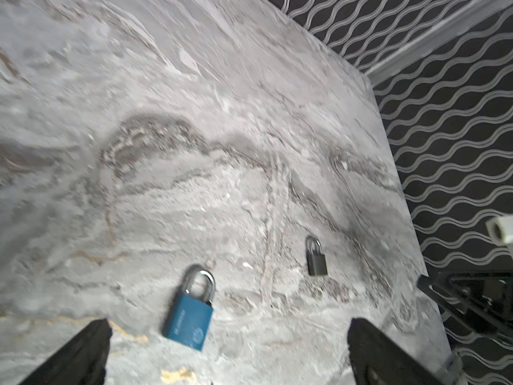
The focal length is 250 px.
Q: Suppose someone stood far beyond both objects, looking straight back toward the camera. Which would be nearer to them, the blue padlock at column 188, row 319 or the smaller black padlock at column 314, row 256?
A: the smaller black padlock
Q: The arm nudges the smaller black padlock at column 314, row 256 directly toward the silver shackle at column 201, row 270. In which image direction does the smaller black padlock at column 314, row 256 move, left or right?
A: left
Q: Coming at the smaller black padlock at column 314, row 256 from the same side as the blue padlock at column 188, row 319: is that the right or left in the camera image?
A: left
